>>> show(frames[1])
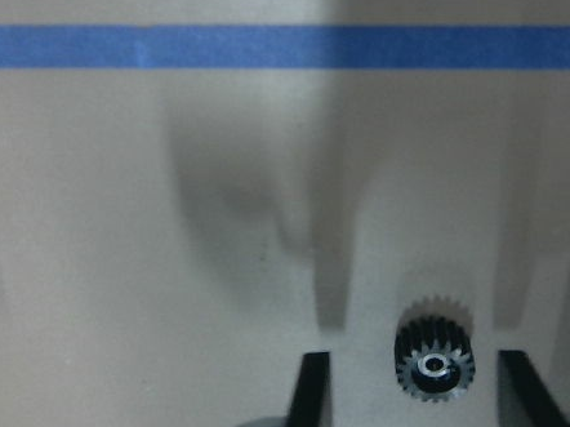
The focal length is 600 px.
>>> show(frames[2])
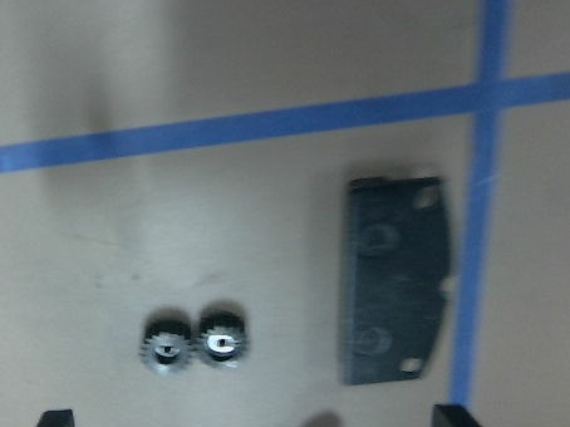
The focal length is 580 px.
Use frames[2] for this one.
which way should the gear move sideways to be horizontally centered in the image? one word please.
right
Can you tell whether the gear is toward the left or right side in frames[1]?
right
